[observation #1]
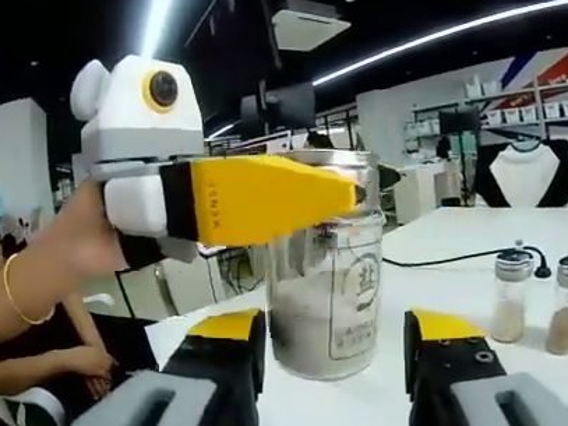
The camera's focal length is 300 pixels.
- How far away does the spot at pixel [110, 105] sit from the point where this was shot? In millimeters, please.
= 129
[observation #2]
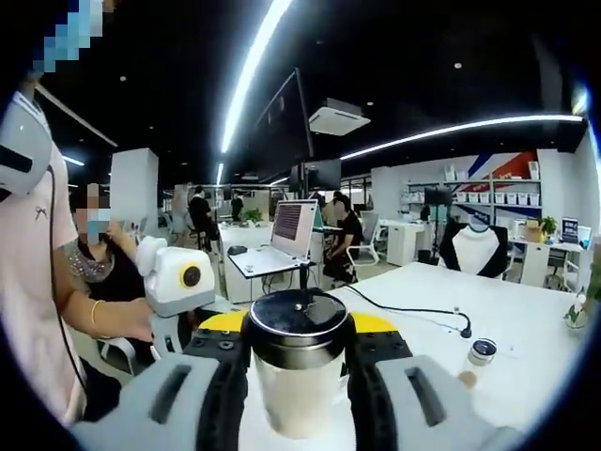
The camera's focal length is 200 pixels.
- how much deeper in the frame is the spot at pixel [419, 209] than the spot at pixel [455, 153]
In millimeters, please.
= 1174
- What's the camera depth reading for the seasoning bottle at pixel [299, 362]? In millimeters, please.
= 77
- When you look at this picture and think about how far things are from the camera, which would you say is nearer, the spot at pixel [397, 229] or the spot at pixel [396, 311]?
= spot at pixel [396, 311]
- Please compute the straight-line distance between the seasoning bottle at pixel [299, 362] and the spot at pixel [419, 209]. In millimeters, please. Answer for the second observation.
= 6051
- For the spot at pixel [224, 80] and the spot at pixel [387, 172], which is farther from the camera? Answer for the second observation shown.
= spot at pixel [387, 172]
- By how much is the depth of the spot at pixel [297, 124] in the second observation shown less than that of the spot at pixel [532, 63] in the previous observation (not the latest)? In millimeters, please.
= 2492
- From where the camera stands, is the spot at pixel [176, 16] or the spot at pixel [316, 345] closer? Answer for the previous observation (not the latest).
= spot at pixel [316, 345]
